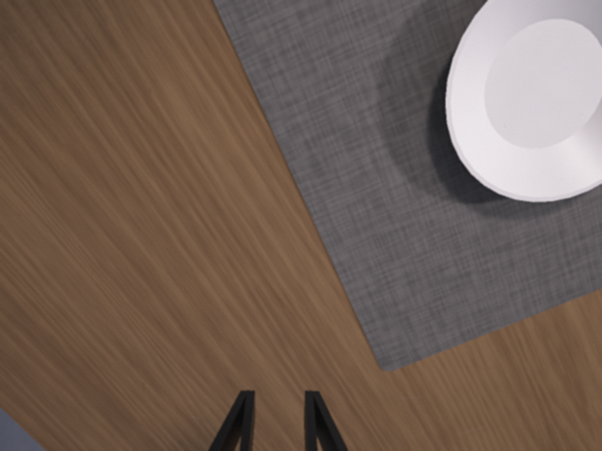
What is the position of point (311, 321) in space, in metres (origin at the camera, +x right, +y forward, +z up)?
(0.008, 0.343, -0.072)

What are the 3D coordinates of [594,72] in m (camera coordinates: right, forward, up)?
(0.185, 0.287, 0.096)

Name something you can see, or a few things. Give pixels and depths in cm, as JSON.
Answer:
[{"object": "plate", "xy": [530, 98], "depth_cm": 29.0}]

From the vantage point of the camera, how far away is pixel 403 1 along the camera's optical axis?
0.269 metres

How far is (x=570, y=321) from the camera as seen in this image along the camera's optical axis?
358mm

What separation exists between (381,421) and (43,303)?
0.912 feet

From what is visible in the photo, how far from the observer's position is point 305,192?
30.6 cm

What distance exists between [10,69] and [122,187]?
91 millimetres

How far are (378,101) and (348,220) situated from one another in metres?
0.081

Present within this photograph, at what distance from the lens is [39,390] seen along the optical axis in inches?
13.70

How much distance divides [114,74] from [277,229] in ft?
0.459

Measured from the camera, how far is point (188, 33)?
26.9 centimetres

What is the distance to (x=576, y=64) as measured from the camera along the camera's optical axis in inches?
11.20

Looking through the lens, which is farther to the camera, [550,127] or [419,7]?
[550,127]

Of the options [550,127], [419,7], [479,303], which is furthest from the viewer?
[479,303]

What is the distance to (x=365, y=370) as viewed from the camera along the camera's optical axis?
362 millimetres

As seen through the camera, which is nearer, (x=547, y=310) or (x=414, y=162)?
(x=414, y=162)

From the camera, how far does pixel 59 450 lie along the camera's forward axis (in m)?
0.369
